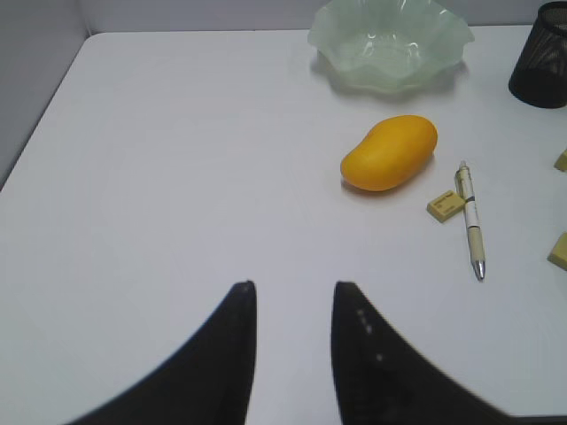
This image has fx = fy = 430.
Need the bigger of the eraser near (444, 207) and the mango.
The mango
Give your best guess for how wide the mango is.
6.4 centimetres
Any idea how wide the eraser near (444, 207) is?
2.2 centimetres
Which sits further from the lens, the pen holder or the eraser near (444, 207)?
The pen holder
Any idea how far the mango near (400, 143) is from the pen holder near (538, 81)?
22.7 centimetres
